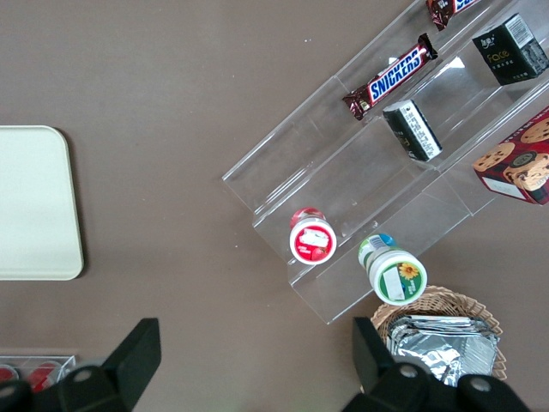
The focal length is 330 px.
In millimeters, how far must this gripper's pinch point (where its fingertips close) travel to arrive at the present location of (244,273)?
439

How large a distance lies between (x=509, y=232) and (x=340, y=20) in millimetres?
448

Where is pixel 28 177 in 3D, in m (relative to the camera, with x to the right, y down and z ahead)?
(-0.421, -0.049, 0.551)

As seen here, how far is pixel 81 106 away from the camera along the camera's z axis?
0.527 m

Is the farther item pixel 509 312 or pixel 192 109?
pixel 509 312

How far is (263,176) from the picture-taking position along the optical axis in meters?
0.547

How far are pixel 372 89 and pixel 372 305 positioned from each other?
369 millimetres

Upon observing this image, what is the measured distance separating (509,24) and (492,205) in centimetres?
30.0

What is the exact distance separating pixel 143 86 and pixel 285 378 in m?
0.579

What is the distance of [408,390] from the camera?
87 millimetres

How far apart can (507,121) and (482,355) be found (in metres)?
0.379

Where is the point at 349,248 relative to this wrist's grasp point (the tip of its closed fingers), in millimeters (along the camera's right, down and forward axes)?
(99, 0, 261)

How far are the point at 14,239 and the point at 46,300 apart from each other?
0.126m

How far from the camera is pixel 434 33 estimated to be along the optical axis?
49.1cm

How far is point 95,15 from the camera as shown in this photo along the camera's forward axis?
49.9cm

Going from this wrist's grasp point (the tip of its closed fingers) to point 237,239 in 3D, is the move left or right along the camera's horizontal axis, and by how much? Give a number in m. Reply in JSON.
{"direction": "left", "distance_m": 0.062}

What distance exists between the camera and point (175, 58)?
510mm

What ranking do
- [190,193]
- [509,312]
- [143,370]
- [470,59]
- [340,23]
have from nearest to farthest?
1. [143,370]
2. [470,59]
3. [340,23]
4. [190,193]
5. [509,312]

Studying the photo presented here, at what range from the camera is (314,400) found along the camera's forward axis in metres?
0.640

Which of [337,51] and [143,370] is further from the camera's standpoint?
[337,51]

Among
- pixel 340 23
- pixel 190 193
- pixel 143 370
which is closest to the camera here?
pixel 143 370

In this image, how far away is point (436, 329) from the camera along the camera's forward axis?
52.2cm

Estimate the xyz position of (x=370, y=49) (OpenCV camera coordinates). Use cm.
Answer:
(14.0, -24.0, 50.2)

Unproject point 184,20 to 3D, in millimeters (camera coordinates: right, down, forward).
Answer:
(-144, -283, 498)

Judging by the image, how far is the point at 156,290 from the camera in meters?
0.596

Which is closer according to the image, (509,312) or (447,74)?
(447,74)

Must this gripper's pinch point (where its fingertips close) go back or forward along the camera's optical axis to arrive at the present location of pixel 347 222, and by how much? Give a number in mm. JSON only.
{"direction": "forward", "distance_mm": 290}
